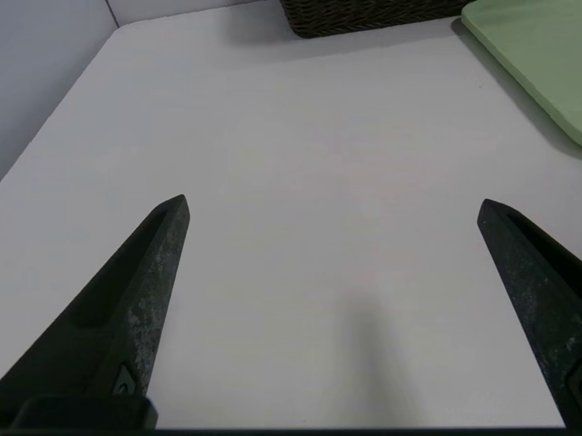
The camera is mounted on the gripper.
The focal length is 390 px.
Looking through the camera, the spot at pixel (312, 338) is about 18.3cm away.
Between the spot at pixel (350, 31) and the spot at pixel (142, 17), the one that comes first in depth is the spot at pixel (350, 31).
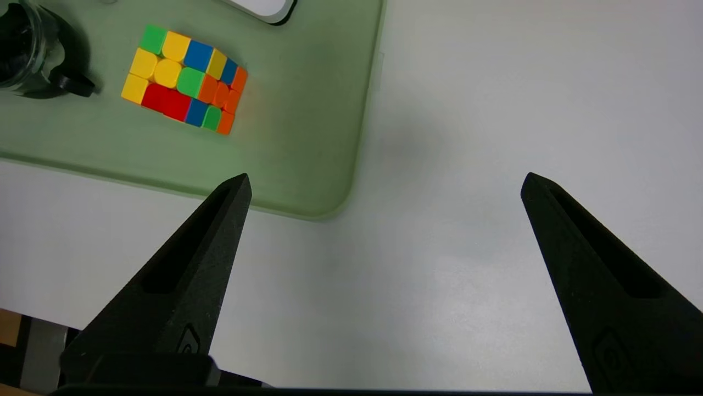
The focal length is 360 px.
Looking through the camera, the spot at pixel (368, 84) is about 27.7cm away.
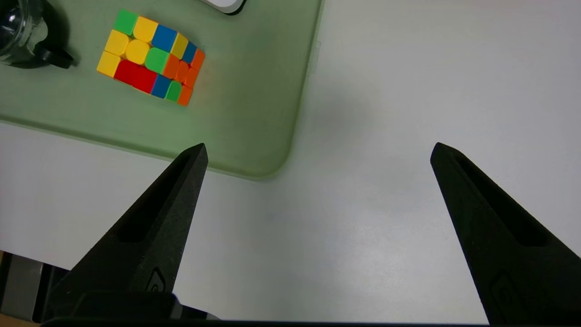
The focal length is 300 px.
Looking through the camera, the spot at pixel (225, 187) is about 28.8cm away.
